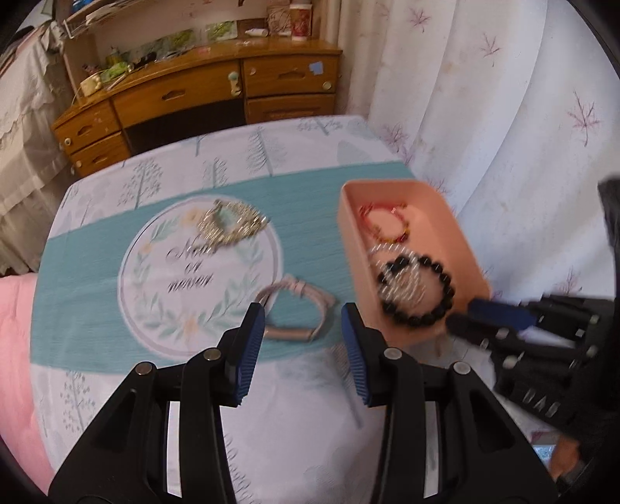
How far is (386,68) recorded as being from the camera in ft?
1.457

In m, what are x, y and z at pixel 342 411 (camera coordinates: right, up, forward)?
(0.034, -0.147, 0.168)

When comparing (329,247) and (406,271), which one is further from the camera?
(329,247)

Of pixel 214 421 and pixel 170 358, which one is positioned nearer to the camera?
pixel 214 421

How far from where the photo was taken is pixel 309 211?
0.937ft

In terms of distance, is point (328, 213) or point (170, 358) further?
point (328, 213)

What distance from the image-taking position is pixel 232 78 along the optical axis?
2.096ft

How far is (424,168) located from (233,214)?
0.421m

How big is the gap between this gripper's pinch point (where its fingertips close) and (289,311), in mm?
94

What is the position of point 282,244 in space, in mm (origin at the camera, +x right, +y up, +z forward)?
(-24, -1, 259)

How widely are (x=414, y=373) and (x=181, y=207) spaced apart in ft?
1.020

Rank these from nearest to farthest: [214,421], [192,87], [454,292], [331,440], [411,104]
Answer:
[214,421] < [331,440] < [454,292] < [411,104] < [192,87]

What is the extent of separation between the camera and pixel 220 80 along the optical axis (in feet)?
2.074

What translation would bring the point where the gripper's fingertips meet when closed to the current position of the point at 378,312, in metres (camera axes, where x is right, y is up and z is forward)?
(0.058, -0.019, 0.042)

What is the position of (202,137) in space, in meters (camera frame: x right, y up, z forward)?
(-0.185, 0.193, 0.376)

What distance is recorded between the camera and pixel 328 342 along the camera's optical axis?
20.3 centimetres

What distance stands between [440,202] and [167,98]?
871 mm

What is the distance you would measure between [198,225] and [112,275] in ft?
0.440

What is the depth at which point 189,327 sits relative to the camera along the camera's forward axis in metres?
0.203

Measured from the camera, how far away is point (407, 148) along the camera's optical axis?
1.905ft

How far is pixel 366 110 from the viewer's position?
63.1 cm

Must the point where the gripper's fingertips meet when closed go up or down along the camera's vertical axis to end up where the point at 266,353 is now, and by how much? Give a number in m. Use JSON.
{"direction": "down", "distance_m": 0.064}

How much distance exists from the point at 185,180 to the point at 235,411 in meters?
0.305

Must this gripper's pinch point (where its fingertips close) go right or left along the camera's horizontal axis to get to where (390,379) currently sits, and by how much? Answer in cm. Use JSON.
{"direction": "right", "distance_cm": 2.8}

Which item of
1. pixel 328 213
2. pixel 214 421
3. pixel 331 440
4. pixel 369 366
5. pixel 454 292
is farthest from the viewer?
pixel 328 213

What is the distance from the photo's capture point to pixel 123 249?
0.246m

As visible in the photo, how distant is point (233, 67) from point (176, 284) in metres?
0.737
